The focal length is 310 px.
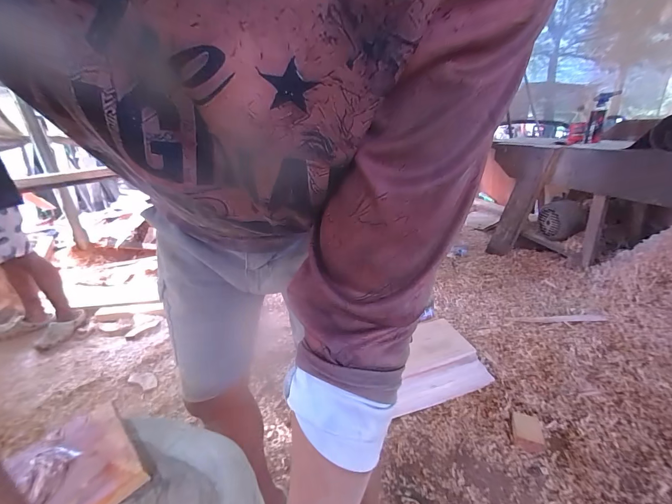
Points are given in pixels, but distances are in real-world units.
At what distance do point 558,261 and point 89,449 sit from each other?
1.912 meters

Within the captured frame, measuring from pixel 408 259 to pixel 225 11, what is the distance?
16.2 cm

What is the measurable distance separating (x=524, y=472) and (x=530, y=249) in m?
1.241

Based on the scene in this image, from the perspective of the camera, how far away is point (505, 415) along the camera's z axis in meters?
0.999

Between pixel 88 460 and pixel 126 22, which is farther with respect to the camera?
pixel 88 460

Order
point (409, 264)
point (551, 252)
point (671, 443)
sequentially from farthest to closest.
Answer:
point (551, 252) > point (671, 443) > point (409, 264)

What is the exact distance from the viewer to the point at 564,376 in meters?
1.121

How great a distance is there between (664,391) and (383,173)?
4.721 feet

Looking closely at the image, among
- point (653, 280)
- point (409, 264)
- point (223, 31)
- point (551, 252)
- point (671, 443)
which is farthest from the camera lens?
point (551, 252)

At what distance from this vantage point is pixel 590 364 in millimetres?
1130

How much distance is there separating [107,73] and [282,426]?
1134 mm

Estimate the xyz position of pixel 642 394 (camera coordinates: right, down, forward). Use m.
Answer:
(1.004, 0.465, 1.023)

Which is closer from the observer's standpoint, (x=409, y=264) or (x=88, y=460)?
(x=409, y=264)

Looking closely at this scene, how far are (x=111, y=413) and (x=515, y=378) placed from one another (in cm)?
120.8

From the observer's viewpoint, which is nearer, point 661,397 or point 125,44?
point 125,44

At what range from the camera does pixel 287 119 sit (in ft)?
0.545

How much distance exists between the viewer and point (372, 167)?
0.586ft

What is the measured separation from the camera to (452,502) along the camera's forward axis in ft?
2.717

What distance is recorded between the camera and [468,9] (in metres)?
0.140

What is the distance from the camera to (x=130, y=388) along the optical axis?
1.256 metres

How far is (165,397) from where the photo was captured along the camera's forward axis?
47.60 inches

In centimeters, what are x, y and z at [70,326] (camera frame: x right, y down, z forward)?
(-141.6, 39.5, 166.6)

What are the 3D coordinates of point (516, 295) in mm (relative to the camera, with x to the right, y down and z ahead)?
(893, 215, 1541)
